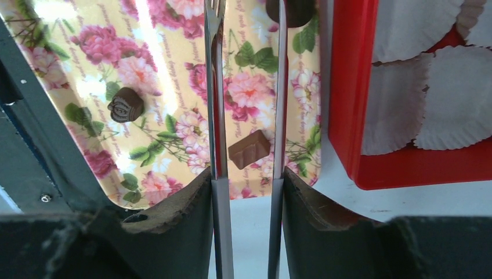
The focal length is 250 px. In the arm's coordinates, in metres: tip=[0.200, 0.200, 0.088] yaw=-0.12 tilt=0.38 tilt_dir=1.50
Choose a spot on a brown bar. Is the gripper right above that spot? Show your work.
Brown bar: at (250, 149)
Spot straight below the gripper: (249, 116)
Offset right in the picture ≈ 0.001 m
Offset up in the picture ≈ -0.026 m
Picture right, in the arm's axes = (cos(yaw), sin(yaw)) = (cos(-0.12), sin(-0.12)) = (0.993, -0.120)
Picture up, in the arm's axes = (-sin(yaw), cos(yaw)) = (0.120, 0.993)
Move = offset right × picture right + offset up × picture up = 0.001 × (0.993, -0.120) + (-0.026) × (0.120, 0.993) = (-0.002, -0.026) m
New position = tip + move = (0.200, 0.200) + (-0.002, -0.026) = (0.198, 0.174) m
Length of the move = √((-0.002)² + (-0.026)²) = 0.026 m
Lined up (within 0.02 m)? 0.026 ≥ 0.02, so no
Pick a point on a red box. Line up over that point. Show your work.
Red box: at (412, 167)
Spot straight below the gripper: (249, 116)
Offset right in the picture ≈ 0.130 m
Offset up in the picture ≈ -0.028 m
Picture right, in the arm's axes = (cos(yaw), sin(yaw)) = (cos(-0.12), sin(-0.12)) = (0.993, -0.120)
Picture up, in the arm's axes = (-sin(yaw), cos(yaw)) = (0.120, 0.993)
Move = offset right × picture right + offset up × picture up = 0.130 × (0.993, -0.120) + (-0.028) × (0.120, 0.993) = (0.126, -0.043) m
New position = tip + move = (0.200, 0.200) + (0.126, -0.043) = (0.326, 0.157) m
Length of the move = √(0.126² + (-0.043)²) = 0.133 m
Lined up before the move (within 0.02 m)? 0.133 ≥ 0.02, so no
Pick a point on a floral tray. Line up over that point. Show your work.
Floral tray: at (100, 46)
Spot straight below the gripper: (249, 116)
Offset right in the picture ≈ -0.113 m
Offset up in the picture ≈ 0.061 m
Picture right, in the arm's axes = (cos(yaw), sin(yaw)) = (cos(-0.12), sin(-0.12)) = (0.993, -0.120)
Picture up, in the arm's axes = (-sin(yaw), cos(yaw)) = (0.120, 0.993)
Move = offset right × picture right + offset up × picture up = -0.113 × (0.993, -0.120) + 0.061 × (0.120, 0.993) = (-0.105, 0.074) m
New position = tip + move = (0.200, 0.200) + (-0.105, 0.074) = (0.095, 0.274) m
Length of the move = √((-0.105)² + 0.074²) = 0.128 m
Lined up before the move (within 0.02 m)? 0.128 ≥ 0.02, so no
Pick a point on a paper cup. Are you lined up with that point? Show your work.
Paper cup: at (456, 125)
Spot straight below the gripper: (249, 116)
Offset right in the picture ≈ 0.178 m
Offset up in the picture ≈ -0.007 m
Picture right, in the arm's axes = (cos(yaw), sin(yaw)) = (cos(-0.12), sin(-0.12)) = (0.993, -0.120)
Picture up, in the arm's axes = (-sin(yaw), cos(yaw)) = (0.120, 0.993)
Move = offset right × picture right + offset up × picture up = 0.178 × (0.993, -0.120) + (-0.007) × (0.120, 0.993) = (0.176, -0.028) m
New position = tip + move = (0.200, 0.200) + (0.176, -0.028) = (0.376, 0.172) m
Length of the move = √(0.176² + (-0.028)²) = 0.178 m
Lined up (within 0.02 m)? 0.178 ≥ 0.02, so no
